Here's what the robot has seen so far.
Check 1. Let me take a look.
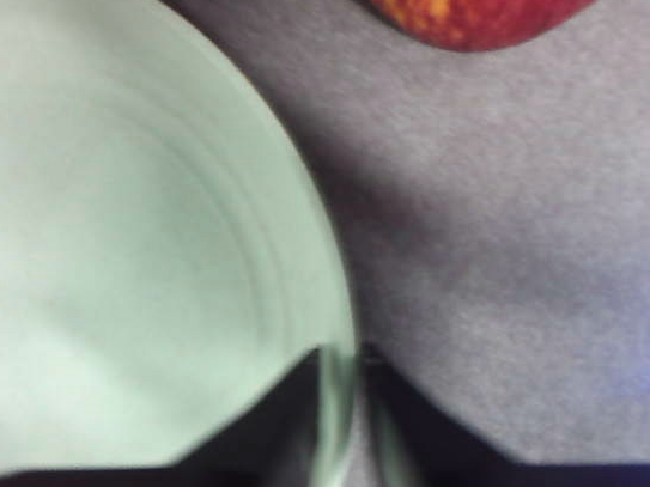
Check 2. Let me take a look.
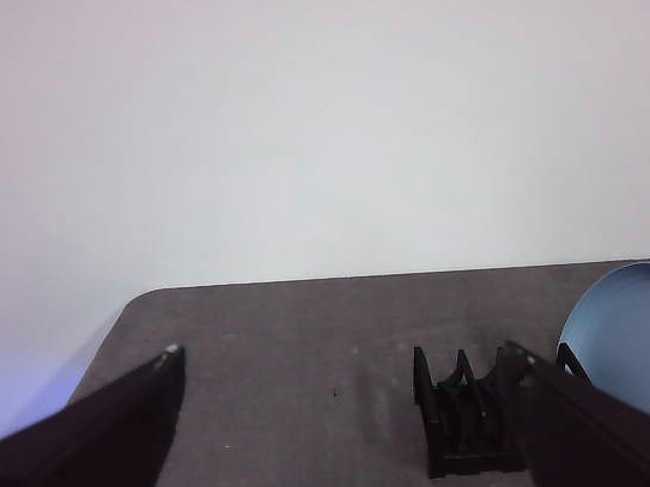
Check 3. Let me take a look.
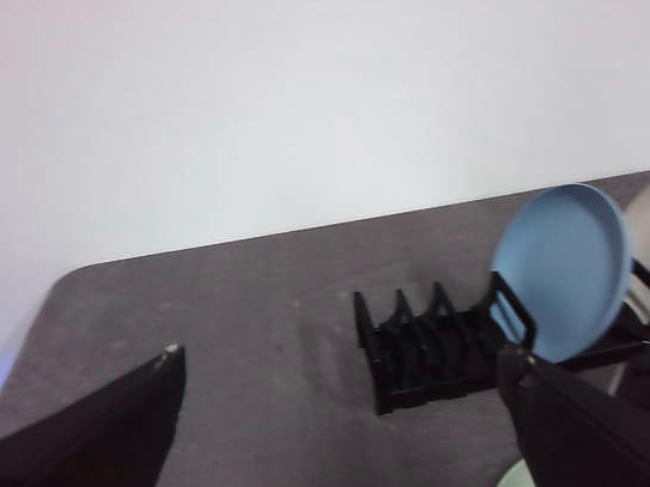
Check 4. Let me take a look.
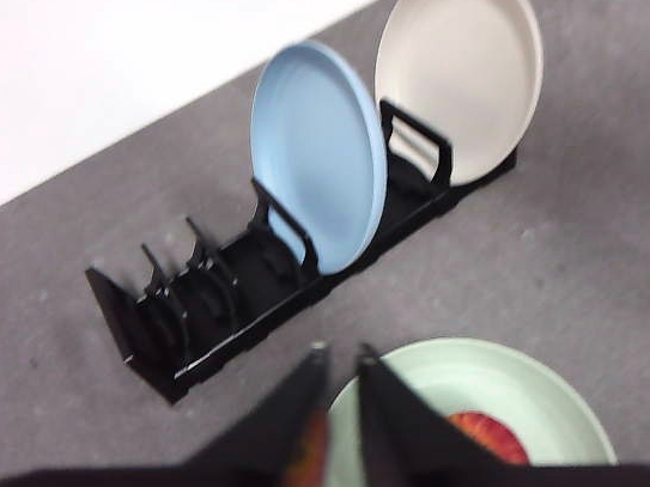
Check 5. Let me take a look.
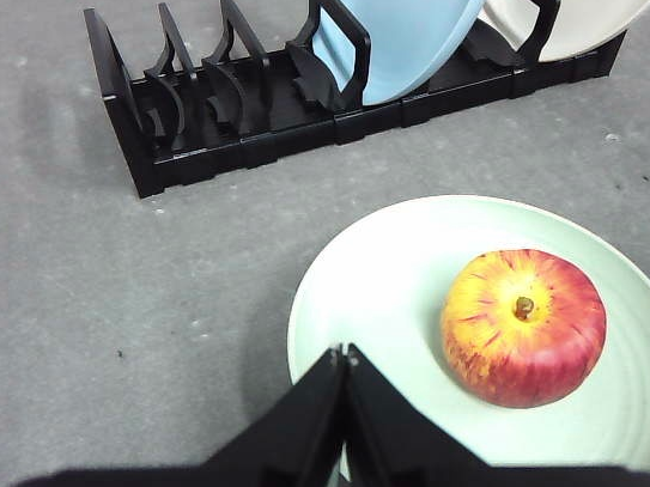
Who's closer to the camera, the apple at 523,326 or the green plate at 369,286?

The apple.

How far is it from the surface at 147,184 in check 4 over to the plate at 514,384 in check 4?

Around 49.3 cm.

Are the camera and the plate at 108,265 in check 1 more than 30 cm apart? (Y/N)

N.

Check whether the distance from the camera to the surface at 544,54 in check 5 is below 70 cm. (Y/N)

Y.

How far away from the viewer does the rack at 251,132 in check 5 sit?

Around 38.9 cm.

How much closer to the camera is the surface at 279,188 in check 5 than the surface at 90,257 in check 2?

52.6 cm.

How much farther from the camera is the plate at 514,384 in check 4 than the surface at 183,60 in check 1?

25.0 cm.

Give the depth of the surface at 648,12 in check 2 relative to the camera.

Around 72.9 cm.

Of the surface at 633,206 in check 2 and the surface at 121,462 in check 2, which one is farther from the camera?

The surface at 633,206 in check 2.

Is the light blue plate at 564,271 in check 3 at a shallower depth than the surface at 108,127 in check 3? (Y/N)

Y.

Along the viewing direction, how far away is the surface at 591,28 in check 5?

Around 41.7 cm.

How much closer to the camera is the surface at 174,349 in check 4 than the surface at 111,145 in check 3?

32.2 cm.

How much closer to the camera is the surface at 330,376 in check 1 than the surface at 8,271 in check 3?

74.6 cm.

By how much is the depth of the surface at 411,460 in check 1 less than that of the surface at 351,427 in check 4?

32.5 cm.

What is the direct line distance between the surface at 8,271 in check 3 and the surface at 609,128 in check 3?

Around 99.9 cm.

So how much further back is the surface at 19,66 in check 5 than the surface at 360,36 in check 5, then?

Around 11.4 cm.

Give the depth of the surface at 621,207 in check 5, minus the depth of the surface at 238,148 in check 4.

-32.7 cm.

